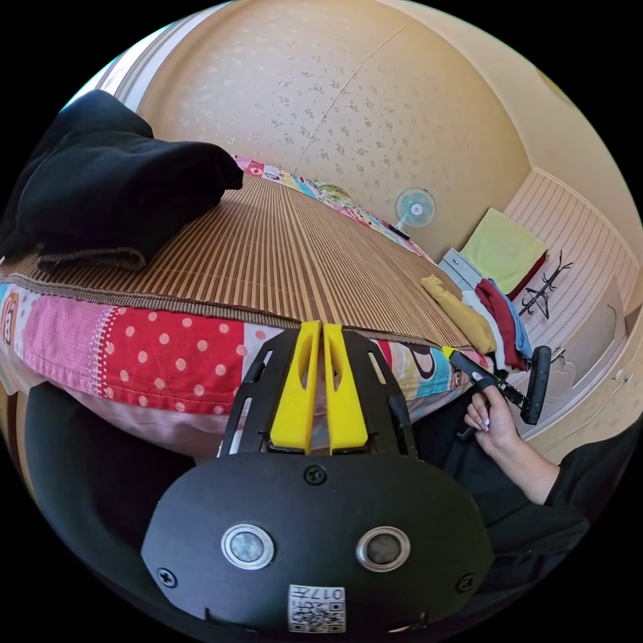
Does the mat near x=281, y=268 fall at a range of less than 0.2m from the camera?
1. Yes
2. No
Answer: 2.
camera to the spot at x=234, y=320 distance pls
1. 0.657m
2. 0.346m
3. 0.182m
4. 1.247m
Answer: 3.
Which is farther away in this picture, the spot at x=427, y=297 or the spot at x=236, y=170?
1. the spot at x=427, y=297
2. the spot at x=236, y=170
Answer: 1.
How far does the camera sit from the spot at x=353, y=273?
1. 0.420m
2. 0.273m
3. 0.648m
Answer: 1.
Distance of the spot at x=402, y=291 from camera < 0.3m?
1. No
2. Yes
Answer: 1.
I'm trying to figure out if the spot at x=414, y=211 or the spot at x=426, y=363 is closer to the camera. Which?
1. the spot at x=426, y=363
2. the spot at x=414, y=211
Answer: 1.
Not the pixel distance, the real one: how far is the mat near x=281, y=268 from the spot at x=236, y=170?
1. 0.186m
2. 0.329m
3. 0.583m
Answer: 2.
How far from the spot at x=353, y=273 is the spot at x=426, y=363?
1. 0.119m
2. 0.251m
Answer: 2.
